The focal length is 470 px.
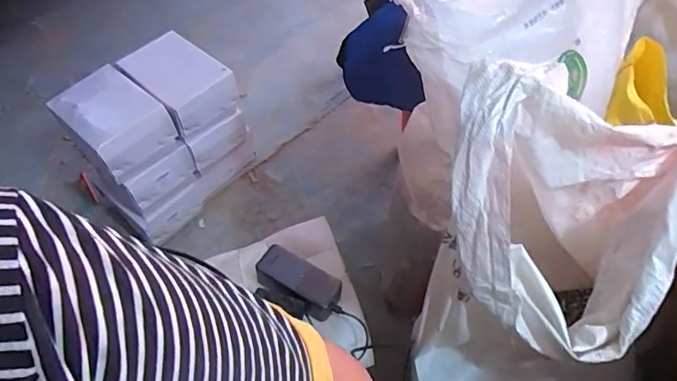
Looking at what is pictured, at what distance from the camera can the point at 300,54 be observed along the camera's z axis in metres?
1.331

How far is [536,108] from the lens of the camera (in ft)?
1.444

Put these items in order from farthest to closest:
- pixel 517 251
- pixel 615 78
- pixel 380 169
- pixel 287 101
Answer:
1. pixel 287 101
2. pixel 380 169
3. pixel 615 78
4. pixel 517 251

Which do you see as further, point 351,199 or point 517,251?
point 351,199

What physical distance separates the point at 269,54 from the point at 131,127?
2.028ft

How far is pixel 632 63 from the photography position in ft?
2.065

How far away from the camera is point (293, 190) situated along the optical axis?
3.466 ft

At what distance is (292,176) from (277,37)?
51.7 centimetres

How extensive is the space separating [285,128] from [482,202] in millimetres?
804

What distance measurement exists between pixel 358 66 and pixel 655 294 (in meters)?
0.628

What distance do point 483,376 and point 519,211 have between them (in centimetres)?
24.4

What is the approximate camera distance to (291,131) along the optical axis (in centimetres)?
114.8

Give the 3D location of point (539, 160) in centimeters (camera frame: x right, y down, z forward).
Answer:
(20.7, -3.0, 48.2)

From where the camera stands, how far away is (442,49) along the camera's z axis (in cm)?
48.1

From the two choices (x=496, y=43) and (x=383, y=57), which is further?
(x=383, y=57)

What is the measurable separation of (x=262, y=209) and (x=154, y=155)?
11.23 inches

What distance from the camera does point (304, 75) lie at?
126.1 centimetres

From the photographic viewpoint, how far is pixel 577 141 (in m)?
0.459

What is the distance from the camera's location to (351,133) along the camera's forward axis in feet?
3.720

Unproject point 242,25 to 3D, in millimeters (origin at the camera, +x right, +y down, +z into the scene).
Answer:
(-289, -497, 1408)

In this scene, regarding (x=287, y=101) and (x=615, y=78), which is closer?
(x=615, y=78)

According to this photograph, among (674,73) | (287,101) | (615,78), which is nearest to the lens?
(615,78)

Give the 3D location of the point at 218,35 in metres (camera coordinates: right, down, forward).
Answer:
(-0.354, -0.460, 1.387)
